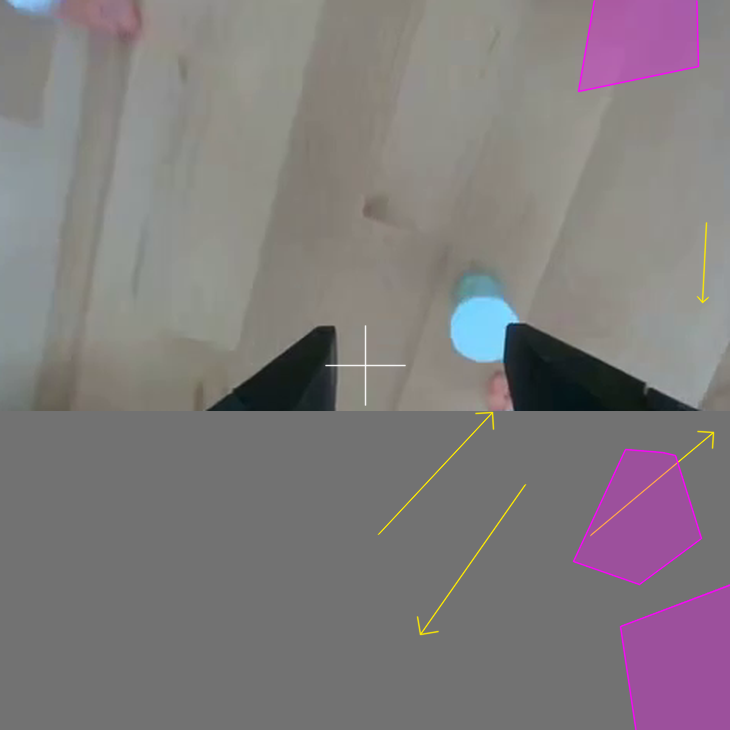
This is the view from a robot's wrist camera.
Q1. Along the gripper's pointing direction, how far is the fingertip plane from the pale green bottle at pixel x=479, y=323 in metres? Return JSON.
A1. {"result_m": 0.080}

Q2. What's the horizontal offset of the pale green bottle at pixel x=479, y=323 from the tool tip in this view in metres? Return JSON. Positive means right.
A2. {"right_m": 0.030}

